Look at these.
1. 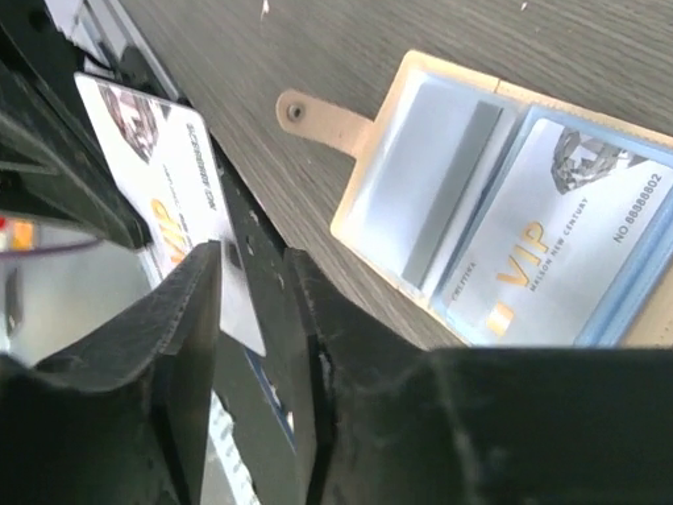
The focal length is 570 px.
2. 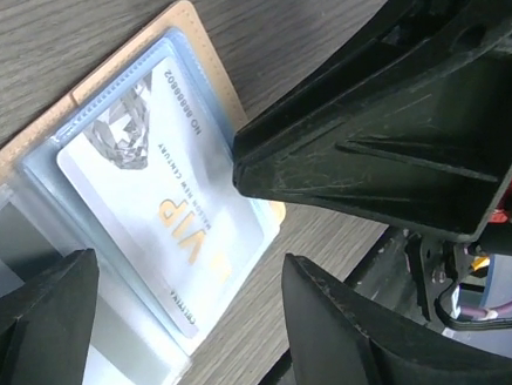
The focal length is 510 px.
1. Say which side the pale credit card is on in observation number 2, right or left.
left
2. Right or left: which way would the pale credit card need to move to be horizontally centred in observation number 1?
left
